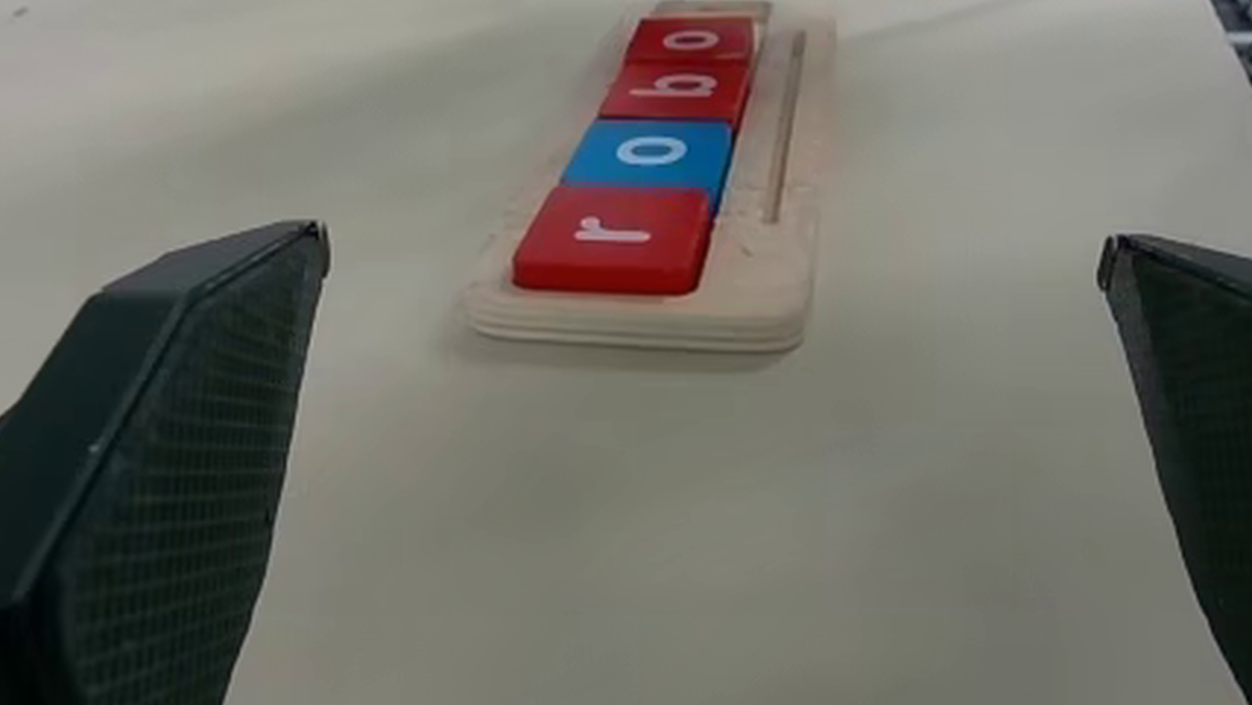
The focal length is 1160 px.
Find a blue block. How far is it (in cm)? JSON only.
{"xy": [621, 150], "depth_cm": 25.7}
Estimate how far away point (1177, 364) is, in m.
0.09
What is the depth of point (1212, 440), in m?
0.08
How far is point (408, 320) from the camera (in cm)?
22.2
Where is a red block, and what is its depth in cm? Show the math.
Pixel: (595, 238)
Endpoints: (525, 241), (706, 241)
Apparent size = 706 - 525 = 181 px
Real size ≈ 3.5 cm
Depth = focal length × real size / apparent size = 1160 × 3.5 / 181 = 22.4 cm
